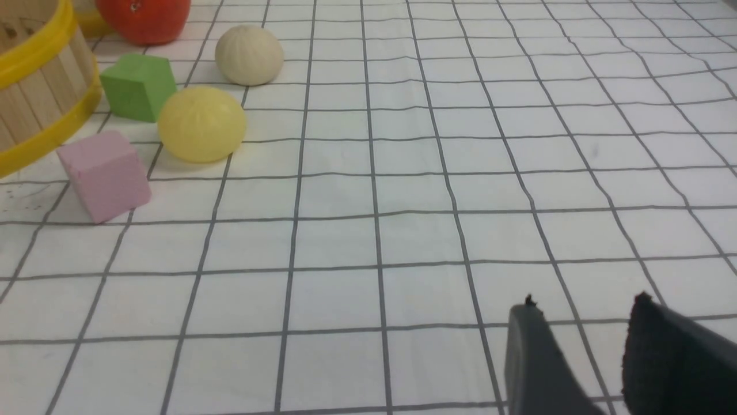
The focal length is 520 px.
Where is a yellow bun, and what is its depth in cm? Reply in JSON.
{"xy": [203, 116], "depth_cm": 32.6}
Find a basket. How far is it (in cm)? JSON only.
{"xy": [49, 79], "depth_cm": 34.1}
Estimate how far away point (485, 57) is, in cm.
45.8
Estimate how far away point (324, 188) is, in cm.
32.9
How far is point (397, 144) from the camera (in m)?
0.363
